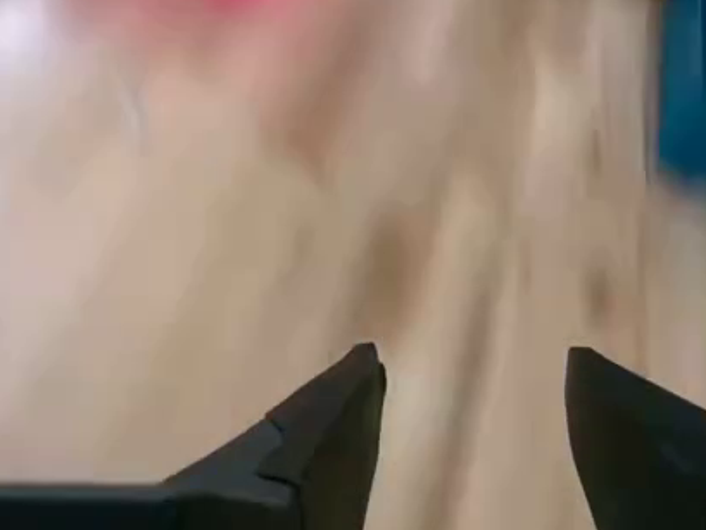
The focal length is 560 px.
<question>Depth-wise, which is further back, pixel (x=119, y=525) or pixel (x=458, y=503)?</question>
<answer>pixel (x=458, y=503)</answer>
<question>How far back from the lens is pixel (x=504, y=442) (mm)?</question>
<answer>279 mm</answer>
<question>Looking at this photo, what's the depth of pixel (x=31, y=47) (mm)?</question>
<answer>383 mm</answer>
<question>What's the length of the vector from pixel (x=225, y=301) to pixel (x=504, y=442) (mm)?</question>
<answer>164 mm</answer>
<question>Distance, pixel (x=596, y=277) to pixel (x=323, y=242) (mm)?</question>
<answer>170 mm</answer>
